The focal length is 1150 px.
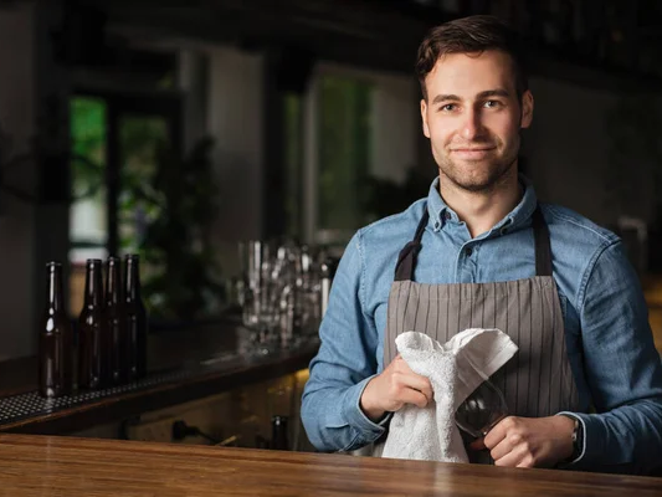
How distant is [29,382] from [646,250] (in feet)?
20.3

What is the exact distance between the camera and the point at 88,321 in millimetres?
2649

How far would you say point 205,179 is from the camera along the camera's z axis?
8.92 meters

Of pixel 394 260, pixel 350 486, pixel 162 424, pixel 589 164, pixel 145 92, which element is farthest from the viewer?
pixel 589 164

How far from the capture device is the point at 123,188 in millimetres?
9170

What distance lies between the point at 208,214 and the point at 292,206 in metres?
2.57

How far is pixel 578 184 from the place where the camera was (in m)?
12.3

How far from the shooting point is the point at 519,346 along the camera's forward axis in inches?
78.0

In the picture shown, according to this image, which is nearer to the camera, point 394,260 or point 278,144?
point 394,260

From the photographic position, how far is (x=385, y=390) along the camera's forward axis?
1.90 m

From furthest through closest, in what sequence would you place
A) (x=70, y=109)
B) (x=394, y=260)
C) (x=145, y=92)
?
(x=145, y=92), (x=70, y=109), (x=394, y=260)

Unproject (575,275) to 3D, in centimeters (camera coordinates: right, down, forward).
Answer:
(42, 5, 199)

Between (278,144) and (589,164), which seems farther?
(589,164)

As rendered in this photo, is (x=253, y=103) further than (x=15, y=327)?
Yes

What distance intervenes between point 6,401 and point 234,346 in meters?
1.02

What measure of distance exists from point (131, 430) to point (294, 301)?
701mm

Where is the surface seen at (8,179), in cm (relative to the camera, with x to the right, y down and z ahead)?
(-200, -43, 710)

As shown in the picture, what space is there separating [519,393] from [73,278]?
298 inches

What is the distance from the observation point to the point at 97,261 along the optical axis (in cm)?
262

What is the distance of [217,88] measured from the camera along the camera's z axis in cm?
1022

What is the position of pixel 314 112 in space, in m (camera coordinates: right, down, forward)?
(-0.17, -1.41, 11.93)

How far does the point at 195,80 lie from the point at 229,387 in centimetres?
803

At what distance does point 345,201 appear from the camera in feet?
41.5
